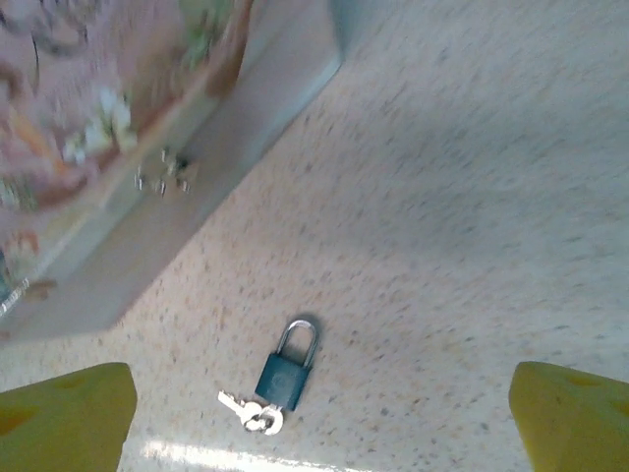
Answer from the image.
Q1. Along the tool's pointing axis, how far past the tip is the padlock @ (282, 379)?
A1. 8.6 centimeters.

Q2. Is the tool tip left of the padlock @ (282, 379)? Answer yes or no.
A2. No.

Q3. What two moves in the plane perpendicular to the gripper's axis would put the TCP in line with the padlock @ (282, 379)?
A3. Left: 2.0 centimeters / down: 8.8 centimeters.

